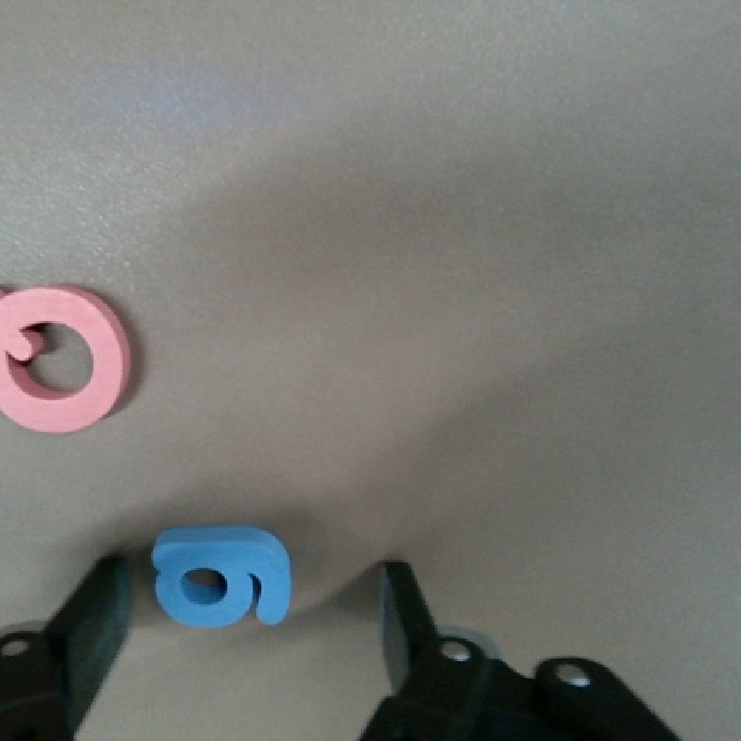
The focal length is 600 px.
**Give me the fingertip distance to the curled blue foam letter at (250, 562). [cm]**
2.8

